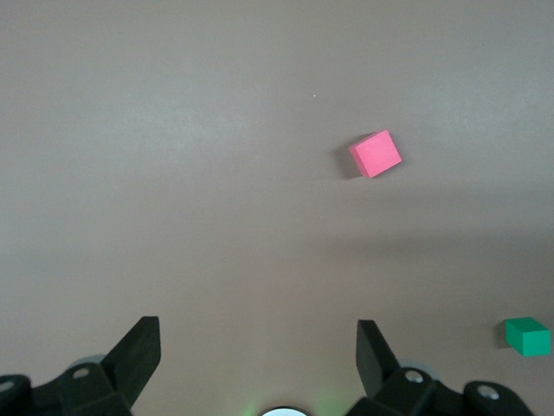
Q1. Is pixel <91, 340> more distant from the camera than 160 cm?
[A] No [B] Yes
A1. [A]

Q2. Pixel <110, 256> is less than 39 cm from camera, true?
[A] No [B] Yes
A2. [A]

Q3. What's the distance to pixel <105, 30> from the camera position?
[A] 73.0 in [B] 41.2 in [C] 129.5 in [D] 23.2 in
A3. [D]

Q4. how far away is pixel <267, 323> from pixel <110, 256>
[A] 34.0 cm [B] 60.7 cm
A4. [A]

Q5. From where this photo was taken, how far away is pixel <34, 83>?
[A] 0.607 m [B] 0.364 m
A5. [A]

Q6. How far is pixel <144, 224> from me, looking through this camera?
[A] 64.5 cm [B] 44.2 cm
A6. [A]

